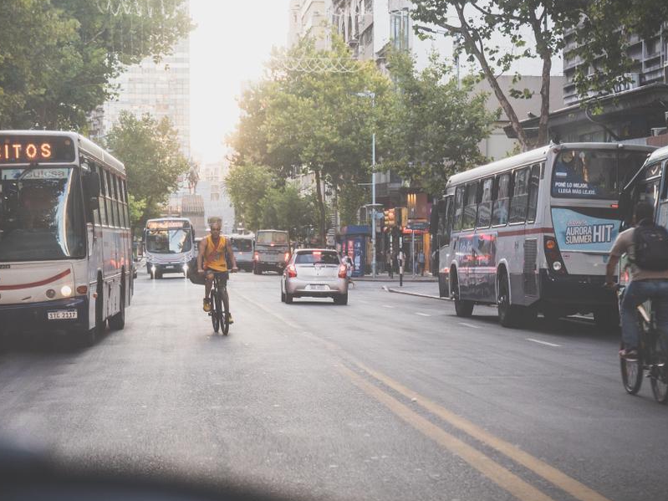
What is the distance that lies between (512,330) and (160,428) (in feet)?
45.2

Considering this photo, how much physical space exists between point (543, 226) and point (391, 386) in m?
10.2

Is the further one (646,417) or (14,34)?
(14,34)

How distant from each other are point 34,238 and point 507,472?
10.5 metres

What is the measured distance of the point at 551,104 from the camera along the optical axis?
57.8 m

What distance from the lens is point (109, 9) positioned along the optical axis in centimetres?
3748

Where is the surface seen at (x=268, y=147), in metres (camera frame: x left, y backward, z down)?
(4.20, -74.78, -6.63)

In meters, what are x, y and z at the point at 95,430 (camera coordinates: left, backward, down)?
(1.75, -8.47, 1.32)

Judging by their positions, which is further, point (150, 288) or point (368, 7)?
point (368, 7)

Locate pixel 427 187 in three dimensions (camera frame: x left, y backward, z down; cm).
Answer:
(-345, -4317, -232)

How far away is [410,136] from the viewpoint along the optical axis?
4561cm

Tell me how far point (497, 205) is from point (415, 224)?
105ft

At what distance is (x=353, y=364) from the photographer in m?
13.6

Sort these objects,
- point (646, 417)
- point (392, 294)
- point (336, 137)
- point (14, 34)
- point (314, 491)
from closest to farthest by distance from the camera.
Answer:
point (314, 491) → point (646, 417) → point (14, 34) → point (392, 294) → point (336, 137)

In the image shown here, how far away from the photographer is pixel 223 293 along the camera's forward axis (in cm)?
1931

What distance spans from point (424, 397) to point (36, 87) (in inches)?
850

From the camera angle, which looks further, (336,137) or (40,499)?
(336,137)

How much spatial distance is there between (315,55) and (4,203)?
5135 cm

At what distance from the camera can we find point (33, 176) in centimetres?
1601

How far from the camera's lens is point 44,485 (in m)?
5.73

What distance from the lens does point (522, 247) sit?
2171 centimetres

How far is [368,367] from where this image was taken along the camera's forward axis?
43.2 ft

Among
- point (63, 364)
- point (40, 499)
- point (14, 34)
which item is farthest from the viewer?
point (14, 34)
